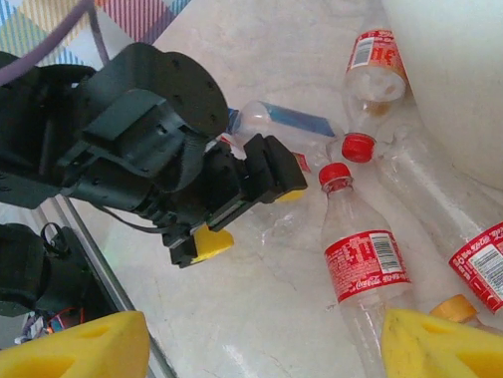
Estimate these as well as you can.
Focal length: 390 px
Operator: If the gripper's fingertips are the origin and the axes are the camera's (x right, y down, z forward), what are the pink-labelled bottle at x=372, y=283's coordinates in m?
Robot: [0.086, 0.042, 0.206]
